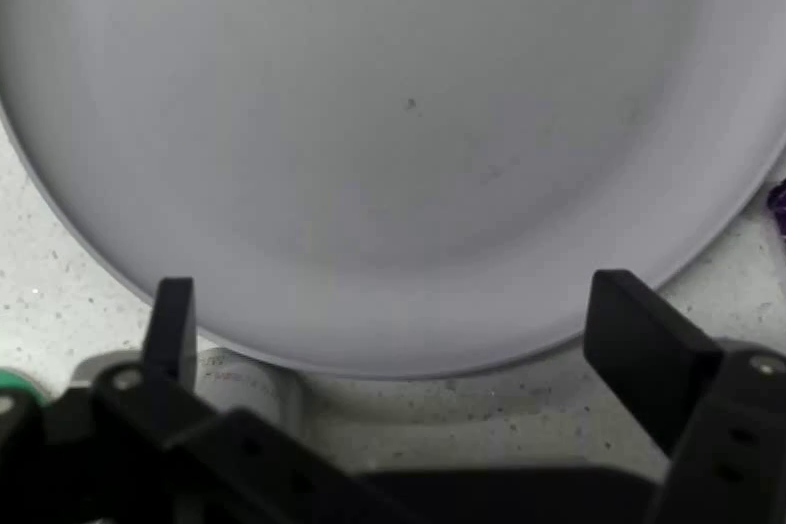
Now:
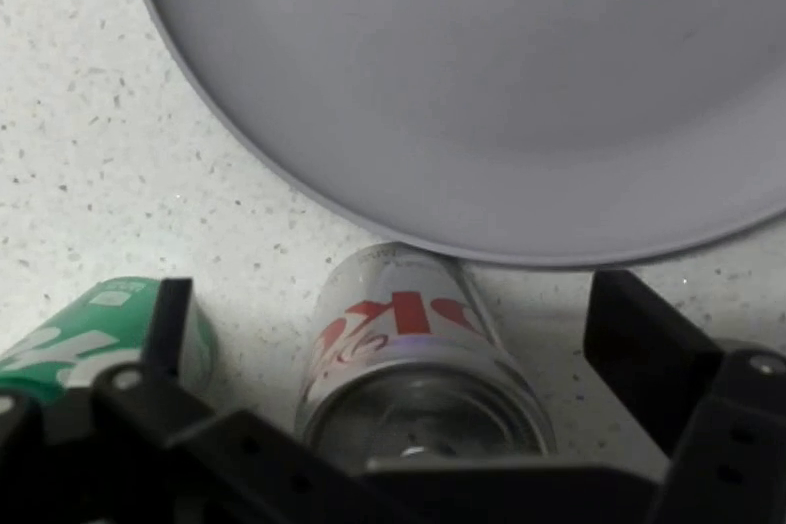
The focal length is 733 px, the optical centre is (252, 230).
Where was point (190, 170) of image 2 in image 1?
[47, 267]
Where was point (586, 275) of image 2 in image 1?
[407, 383]
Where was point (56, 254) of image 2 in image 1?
out of view
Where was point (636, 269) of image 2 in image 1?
[451, 380]
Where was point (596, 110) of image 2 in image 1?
[414, 236]
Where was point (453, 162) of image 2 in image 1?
[286, 276]
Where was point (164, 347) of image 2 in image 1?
on the gripper
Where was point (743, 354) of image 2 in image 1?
on the gripper
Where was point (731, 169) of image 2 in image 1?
[530, 297]
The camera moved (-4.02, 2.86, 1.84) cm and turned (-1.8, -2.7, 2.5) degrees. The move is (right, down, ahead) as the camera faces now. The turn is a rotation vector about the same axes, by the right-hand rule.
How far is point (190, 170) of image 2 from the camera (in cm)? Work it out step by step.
Same point in image 1: (47, 267)
Lens distortion: small
Without the rotation = (47, 267) rotated by (1.8, 2.7, -2.5) degrees = (85, 252)
Disparity in x = 85 − 190 = -105 px
Pixels from centre = 85 − 252 = -167 px
Depth = (focal length × move right − pixels from centre × move ahead) / disparity = (733 × (-4.02) − (-167) × 1.84) / (-105) = (-2946.66 − (-307.28)) / (-105) = -2639.38 / (-105) = 25.1 cm
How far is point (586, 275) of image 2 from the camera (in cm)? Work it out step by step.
Same point in image 1: (407, 383)
Lens distortion: small
Without the rotation = (407, 383) rotated by (1.8, 2.7, -2.5) degrees = (449, 353)
Disparity in x = 449 − 586 = -137 px
Pixels from centre = 449 − 252 = 197 px
Depth = (focal length × move right − pixels from centre × move ahead) / disparity = (733 × (-4.02) − 197 × 1.84) / (-137) = (-2946.66 − 362.48) / (-137) = -3309.14 / (-137) = 24.2 cm
